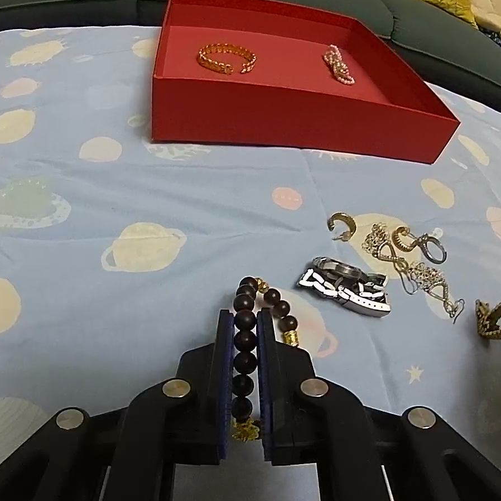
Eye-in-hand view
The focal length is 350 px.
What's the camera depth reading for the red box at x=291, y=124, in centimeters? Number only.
22.2

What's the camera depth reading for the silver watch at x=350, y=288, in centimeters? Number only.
17.1

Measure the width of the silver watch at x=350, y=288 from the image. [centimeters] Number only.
2.0

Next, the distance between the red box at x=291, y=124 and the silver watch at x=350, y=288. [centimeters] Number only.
11.7

